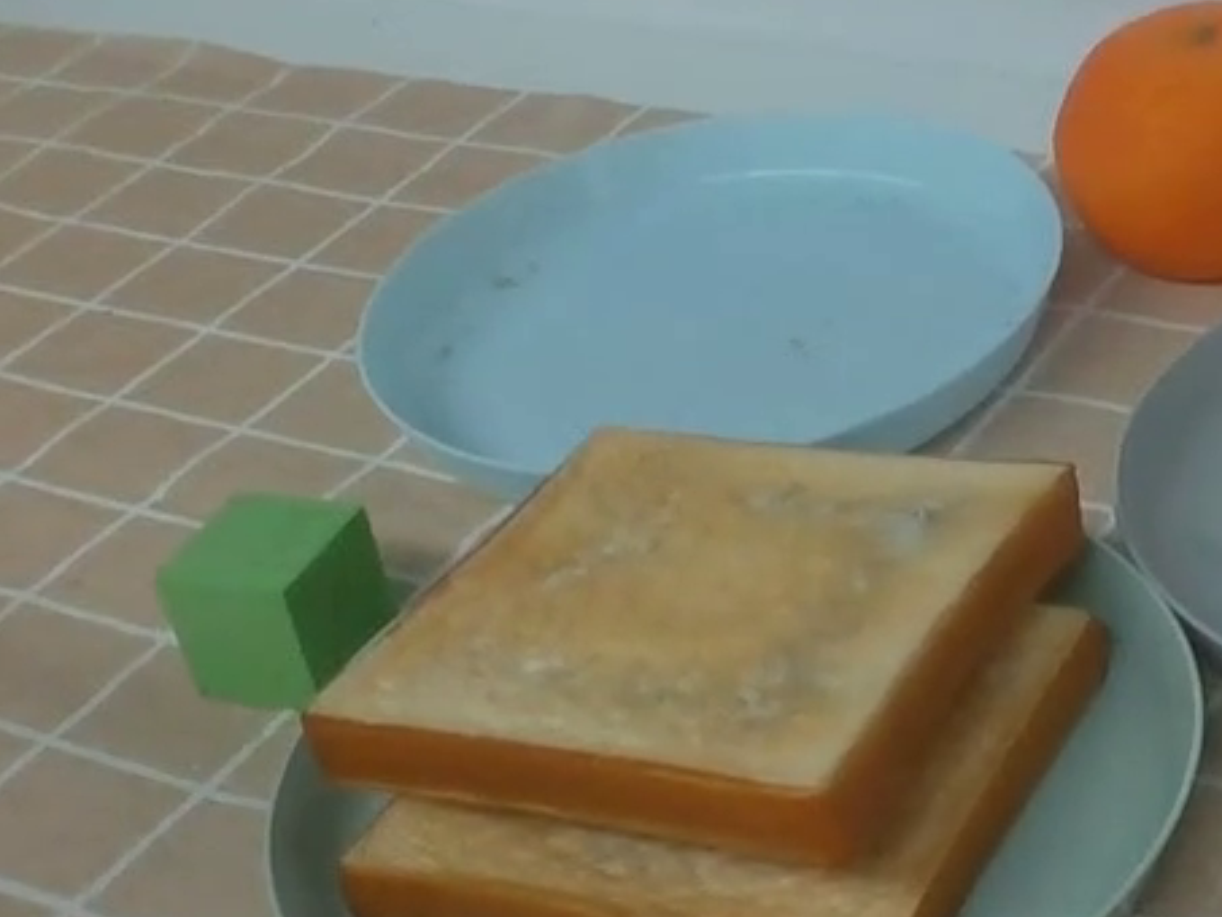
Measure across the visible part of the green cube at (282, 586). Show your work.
Real span ≈ 5.4 cm
Opposite edges: (192, 677), (362, 507)
Span in the image = √((362 - 192)² + (677 - 507)²) = 240 px
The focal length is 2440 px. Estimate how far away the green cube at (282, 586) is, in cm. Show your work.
Depth = focal length · real span / span in the image = 2440 · 5.4 / 240 = 54.9 cm
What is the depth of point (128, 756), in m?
0.54
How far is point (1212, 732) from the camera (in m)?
0.49
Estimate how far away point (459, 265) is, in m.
0.68
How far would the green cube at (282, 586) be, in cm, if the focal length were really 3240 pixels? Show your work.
Depth = focal length · real span / span in the image = 3240 · 5.4 / 240 = 72.9 cm
